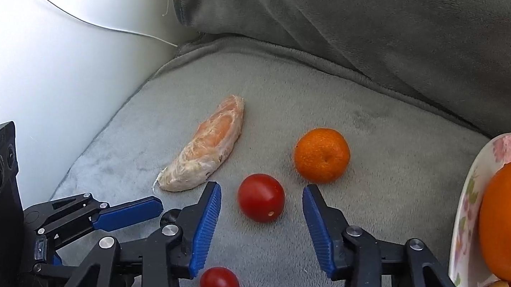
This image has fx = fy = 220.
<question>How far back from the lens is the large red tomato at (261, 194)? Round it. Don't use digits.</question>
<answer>Thirteen centimetres.</answer>
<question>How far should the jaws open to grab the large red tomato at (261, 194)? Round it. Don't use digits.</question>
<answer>Three centimetres.</answer>
